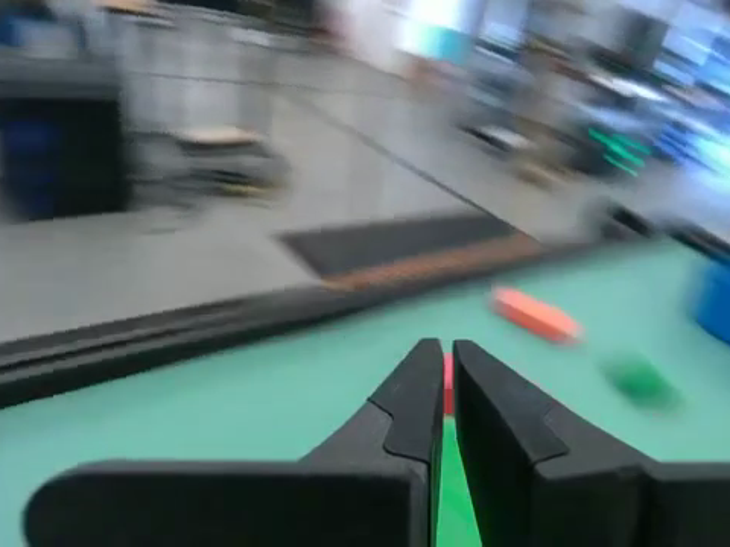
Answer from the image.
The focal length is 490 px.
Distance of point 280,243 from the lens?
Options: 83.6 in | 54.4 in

83.6 in

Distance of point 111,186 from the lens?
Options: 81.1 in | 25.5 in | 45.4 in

81.1 in

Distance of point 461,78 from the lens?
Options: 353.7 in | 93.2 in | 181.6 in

181.6 in

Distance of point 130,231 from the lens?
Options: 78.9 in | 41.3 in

78.9 in

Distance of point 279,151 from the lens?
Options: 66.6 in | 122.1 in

122.1 in

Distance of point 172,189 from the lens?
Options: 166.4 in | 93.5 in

93.5 in

